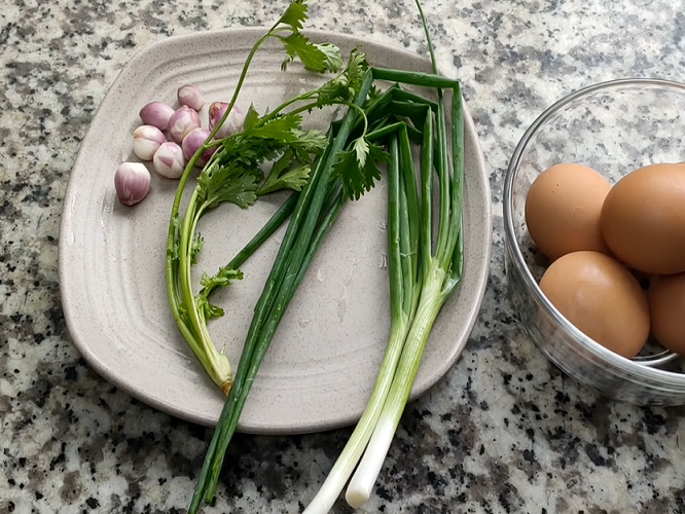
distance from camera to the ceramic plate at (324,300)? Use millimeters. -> 505
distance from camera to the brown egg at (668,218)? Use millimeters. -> 446
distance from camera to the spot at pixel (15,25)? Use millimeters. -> 601
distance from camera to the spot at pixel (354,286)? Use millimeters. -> 510
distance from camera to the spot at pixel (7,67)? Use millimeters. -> 584
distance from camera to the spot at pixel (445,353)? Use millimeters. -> 480
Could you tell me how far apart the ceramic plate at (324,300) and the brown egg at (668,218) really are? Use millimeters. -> 162
